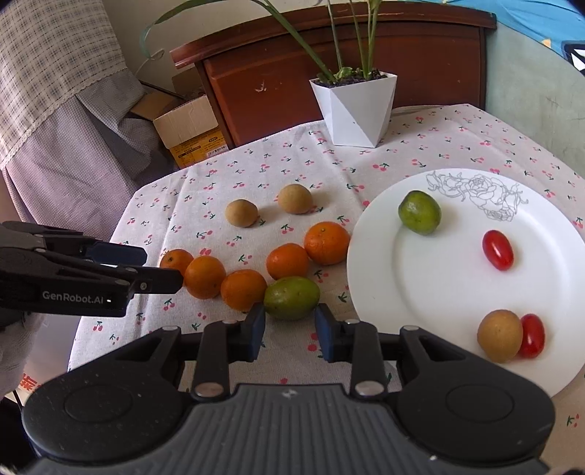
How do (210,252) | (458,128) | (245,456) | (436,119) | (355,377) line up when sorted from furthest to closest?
(436,119), (458,128), (210,252), (355,377), (245,456)

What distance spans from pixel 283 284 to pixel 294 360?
47mm

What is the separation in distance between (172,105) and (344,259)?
623 millimetres

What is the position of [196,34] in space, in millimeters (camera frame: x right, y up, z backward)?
(-243, 557, -527)

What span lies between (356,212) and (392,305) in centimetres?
9.6

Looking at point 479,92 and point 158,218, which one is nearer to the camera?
point 158,218

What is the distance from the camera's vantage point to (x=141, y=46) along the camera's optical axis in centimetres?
51.5

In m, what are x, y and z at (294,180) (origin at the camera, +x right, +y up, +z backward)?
(0.006, 0.070, -0.286)

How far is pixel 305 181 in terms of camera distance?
0.28 meters

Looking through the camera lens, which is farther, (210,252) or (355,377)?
(210,252)

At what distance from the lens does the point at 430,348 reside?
74mm

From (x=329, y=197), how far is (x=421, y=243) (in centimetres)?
9.6

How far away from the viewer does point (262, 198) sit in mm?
272

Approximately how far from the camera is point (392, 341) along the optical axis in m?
0.09

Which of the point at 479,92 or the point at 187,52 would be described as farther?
the point at 479,92

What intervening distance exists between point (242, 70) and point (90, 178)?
1.096 ft

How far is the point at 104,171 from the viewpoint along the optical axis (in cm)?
39.4

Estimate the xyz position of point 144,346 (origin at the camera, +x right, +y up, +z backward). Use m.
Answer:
(-0.046, -0.033, -0.075)

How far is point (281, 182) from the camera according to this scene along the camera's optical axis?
11.24 inches

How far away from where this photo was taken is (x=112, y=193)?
42.3 centimetres

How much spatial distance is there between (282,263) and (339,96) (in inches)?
7.53

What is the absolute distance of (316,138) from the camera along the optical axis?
1.127ft

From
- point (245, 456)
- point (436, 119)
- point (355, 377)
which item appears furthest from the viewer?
point (436, 119)
